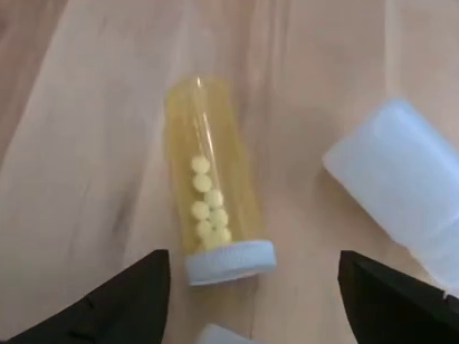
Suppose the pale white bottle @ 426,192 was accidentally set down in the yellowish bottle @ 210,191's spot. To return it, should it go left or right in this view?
right
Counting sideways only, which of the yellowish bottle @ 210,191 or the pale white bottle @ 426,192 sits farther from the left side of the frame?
the pale white bottle
